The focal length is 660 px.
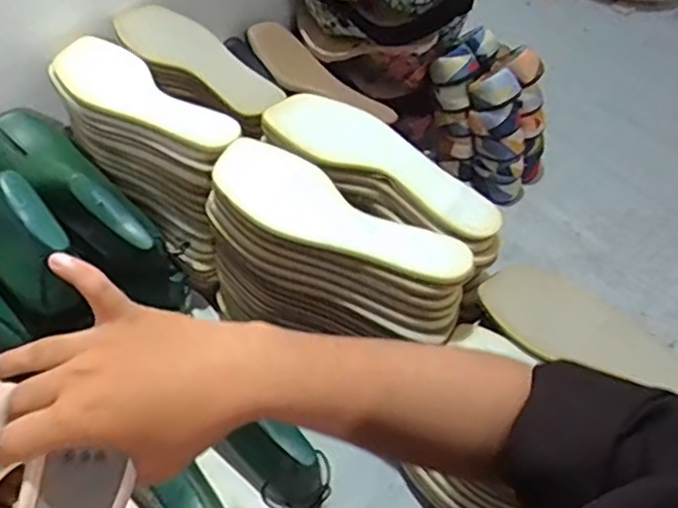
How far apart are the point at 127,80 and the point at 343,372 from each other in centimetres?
46.3

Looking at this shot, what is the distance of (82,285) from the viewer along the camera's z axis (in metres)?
0.344

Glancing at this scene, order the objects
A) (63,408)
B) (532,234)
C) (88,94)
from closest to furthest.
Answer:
1. (63,408)
2. (88,94)
3. (532,234)

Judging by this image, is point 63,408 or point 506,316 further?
point 506,316

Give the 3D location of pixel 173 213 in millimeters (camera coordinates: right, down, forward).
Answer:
(-178, -44, 700)

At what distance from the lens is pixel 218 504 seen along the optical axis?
0.608m

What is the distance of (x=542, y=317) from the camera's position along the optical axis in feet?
1.791

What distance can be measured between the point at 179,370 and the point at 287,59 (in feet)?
2.118

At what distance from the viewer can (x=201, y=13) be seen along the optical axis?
0.802 metres

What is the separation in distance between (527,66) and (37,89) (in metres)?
0.563

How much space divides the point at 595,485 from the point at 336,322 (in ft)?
0.956

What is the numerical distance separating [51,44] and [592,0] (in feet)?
2.839

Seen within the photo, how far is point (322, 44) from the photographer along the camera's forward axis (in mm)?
894

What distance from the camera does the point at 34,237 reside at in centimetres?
57.9

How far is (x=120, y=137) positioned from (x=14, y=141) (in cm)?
12.3

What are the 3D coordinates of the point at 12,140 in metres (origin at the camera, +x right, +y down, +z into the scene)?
(-0.348, -0.121, 0.689)

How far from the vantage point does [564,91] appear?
4.071ft

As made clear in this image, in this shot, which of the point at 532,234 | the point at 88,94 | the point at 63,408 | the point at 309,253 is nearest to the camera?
the point at 63,408

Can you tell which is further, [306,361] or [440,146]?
[440,146]

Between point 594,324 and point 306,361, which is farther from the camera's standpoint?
point 594,324

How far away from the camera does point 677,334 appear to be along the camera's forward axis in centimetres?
77.1

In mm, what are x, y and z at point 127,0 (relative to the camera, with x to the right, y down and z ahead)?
(-239, -286, 721)

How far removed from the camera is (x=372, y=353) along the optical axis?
0.360 metres
